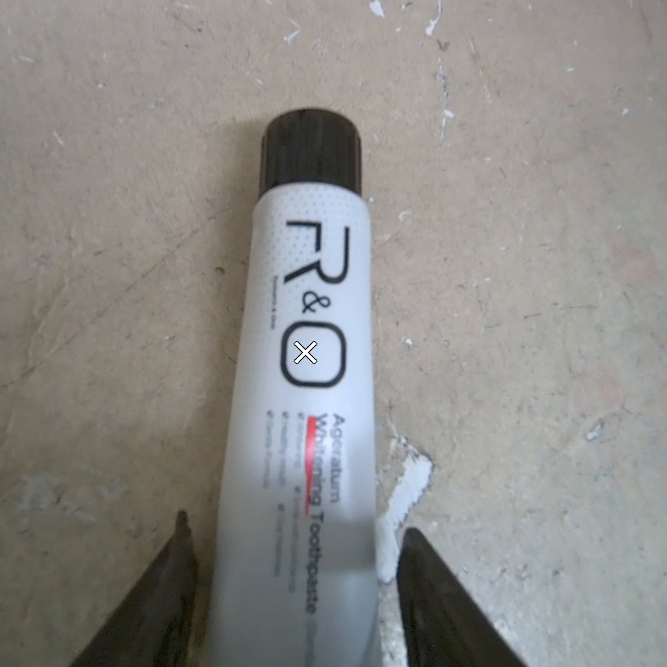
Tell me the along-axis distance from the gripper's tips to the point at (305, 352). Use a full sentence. Counting only the direction the gripper points, the point at (305, 352) is ahead of the jaw tips by 1.4 centimeters.
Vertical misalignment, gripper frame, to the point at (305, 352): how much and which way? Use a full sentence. On the wrist cam picture, the point at (305, 352) is away from where the fingers aim, vertically, by 4.5 centimeters up.
